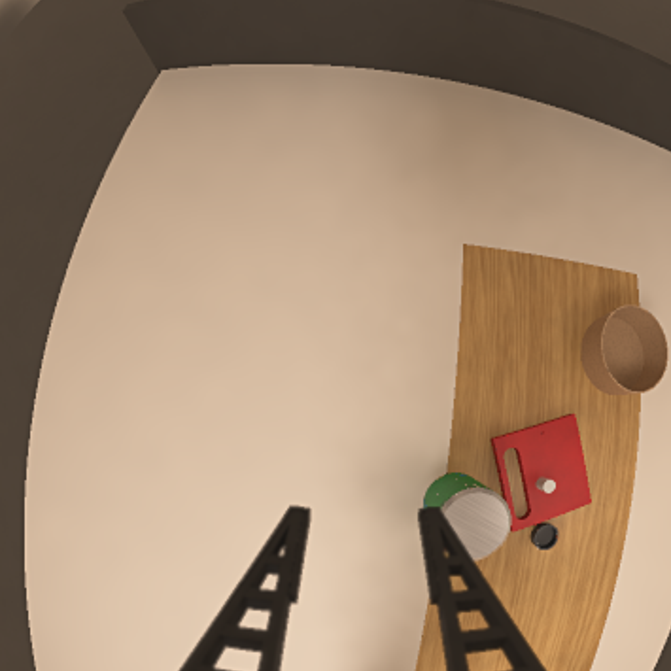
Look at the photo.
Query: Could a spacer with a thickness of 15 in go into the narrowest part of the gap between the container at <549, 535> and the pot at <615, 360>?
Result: No
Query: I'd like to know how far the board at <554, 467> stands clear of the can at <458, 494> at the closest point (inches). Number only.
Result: 1
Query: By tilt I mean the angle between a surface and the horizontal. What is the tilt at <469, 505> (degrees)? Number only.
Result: 1
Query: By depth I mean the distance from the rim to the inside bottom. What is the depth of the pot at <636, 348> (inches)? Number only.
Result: 2
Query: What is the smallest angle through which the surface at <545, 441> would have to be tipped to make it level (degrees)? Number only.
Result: 0
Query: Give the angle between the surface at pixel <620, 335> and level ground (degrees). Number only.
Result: 1
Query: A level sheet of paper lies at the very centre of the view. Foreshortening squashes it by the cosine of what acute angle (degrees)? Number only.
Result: 13
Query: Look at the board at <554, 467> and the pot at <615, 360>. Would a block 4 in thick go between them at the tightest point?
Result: No
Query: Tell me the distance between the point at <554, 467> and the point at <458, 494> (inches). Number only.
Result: 7
